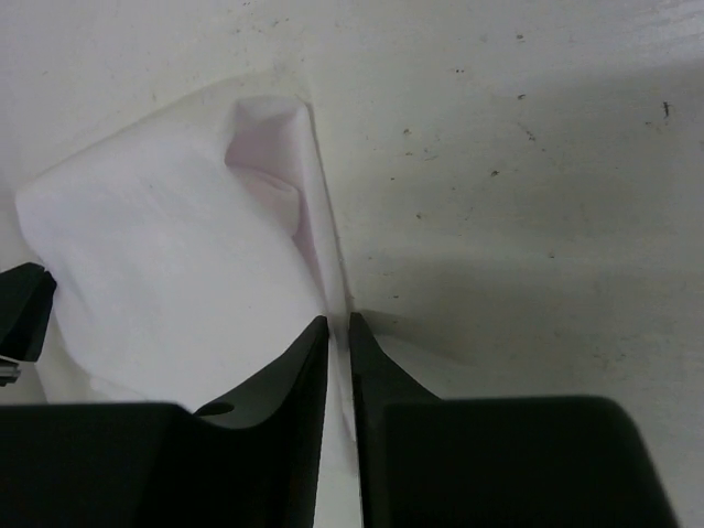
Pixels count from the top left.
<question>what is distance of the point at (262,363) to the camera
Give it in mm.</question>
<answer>196 mm</answer>
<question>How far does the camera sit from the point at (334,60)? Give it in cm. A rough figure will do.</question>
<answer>13 cm</answer>
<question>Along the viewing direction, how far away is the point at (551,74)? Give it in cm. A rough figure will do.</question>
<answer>9 cm</answer>
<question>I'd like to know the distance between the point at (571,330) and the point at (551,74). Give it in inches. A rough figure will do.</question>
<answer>2 in</answer>
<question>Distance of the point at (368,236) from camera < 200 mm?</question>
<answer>yes</answer>
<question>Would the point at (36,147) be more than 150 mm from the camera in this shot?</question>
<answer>yes</answer>
